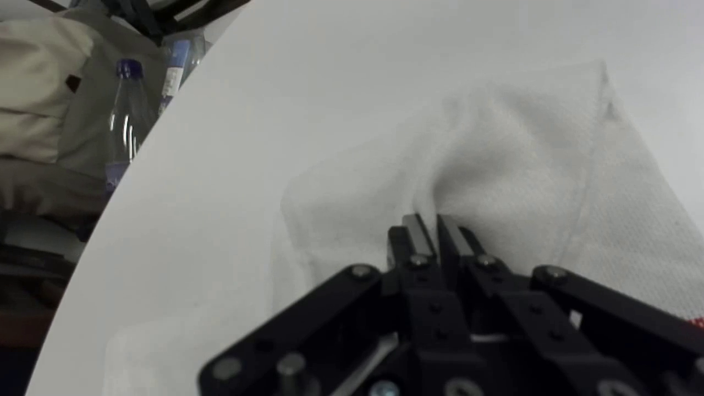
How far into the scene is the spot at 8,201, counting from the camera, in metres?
0.52
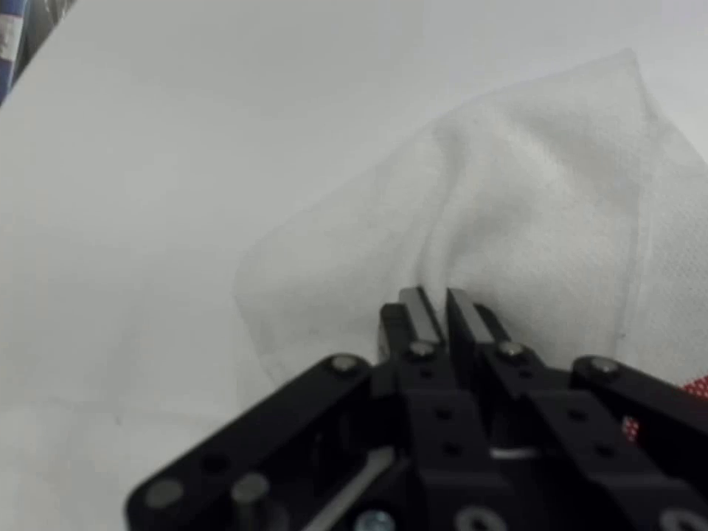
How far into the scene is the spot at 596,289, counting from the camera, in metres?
0.16
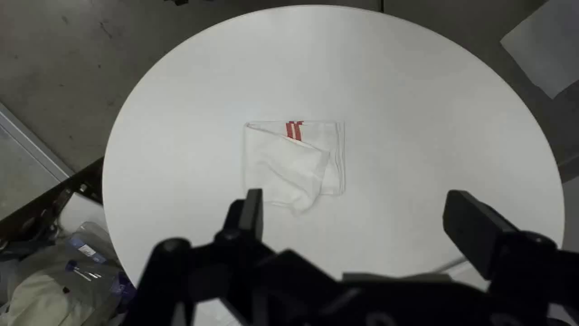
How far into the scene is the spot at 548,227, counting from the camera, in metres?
0.57
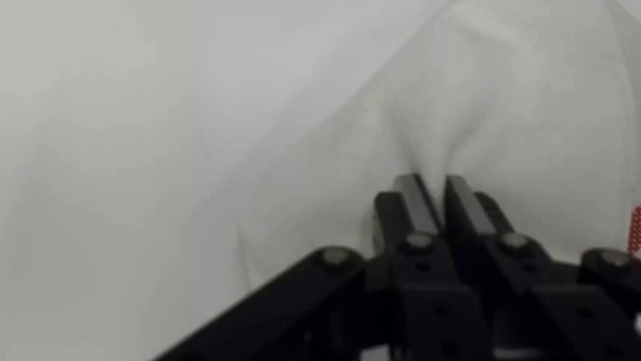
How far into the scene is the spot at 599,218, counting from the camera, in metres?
0.16
